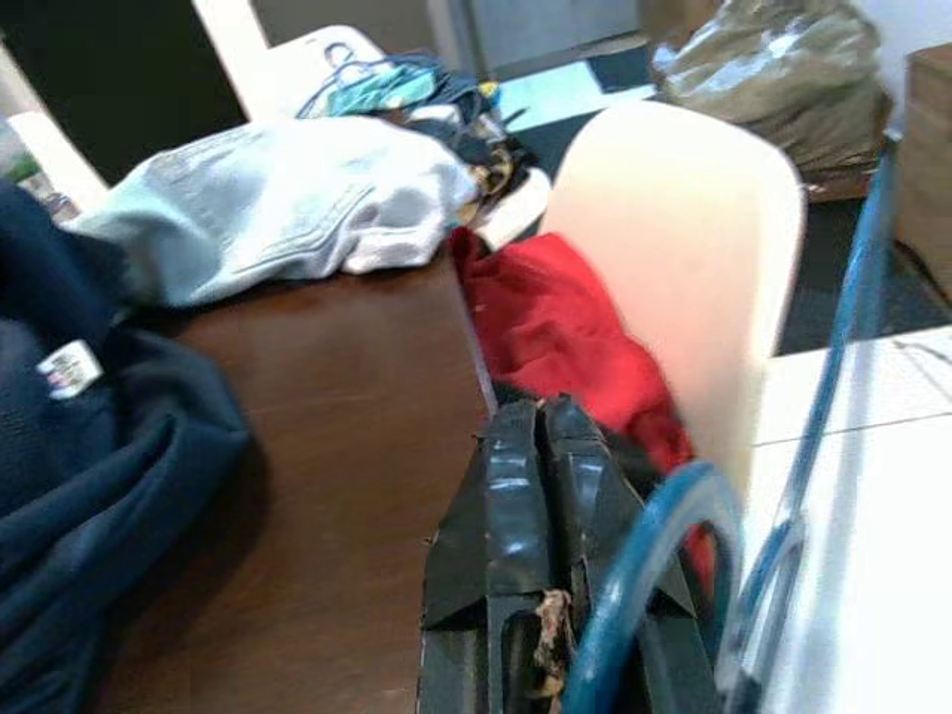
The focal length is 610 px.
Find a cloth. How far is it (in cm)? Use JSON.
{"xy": [289, 200], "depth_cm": 35.4}
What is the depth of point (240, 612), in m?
0.17
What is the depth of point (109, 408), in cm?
25.3
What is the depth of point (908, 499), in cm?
79.7
